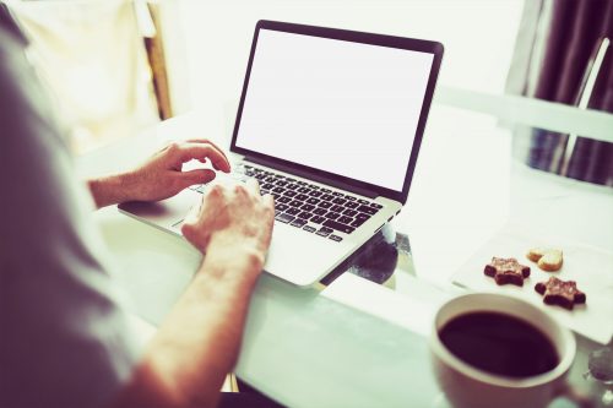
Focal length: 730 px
> Please tell me the depth of the laptop keyboard as seen from the camera. No need to be exact. Say it as you would aloud.
eighty-nine centimetres
> How far from the camera would you say the laptop screen near (334,104) is? No need to be exact. Say it as you would aloud.
ninety-six centimetres
> How far would I have to move to get from the laptop keyboard near (309,204) to the laptop screen near (334,104) in a straight line? No need to be exact. Say it as you would aloud.
fifteen centimetres
> I'd like the distance from the camera to the chocolate cookie near (560,293). No need to be exact. Say it as you would aloud.
seventy-two centimetres
